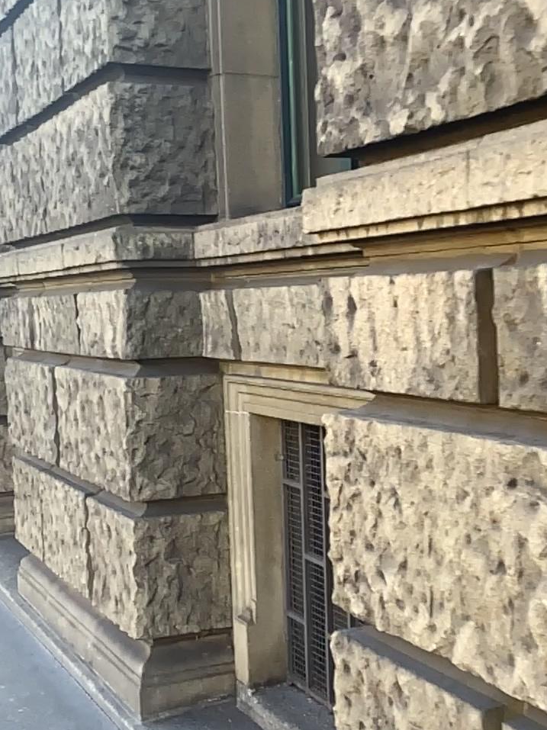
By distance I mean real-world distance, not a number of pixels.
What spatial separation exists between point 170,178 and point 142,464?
3.39 feet

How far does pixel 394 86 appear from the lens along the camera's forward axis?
2406mm

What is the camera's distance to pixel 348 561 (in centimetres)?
264

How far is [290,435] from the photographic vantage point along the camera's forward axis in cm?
422

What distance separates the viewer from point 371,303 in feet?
8.34

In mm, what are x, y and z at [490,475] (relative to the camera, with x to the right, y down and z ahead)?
(381, 194, 2107)

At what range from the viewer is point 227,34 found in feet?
14.4

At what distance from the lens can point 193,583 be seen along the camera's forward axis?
177 inches

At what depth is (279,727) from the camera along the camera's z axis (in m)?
4.03

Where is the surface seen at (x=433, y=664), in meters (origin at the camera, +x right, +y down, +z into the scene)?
(0.31, 0.59, 2.35)

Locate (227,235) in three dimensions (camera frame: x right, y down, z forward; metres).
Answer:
(-0.15, -0.43, 4.09)

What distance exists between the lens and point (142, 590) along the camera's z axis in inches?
177

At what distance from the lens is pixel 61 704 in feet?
15.3

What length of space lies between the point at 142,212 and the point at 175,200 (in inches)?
5.2
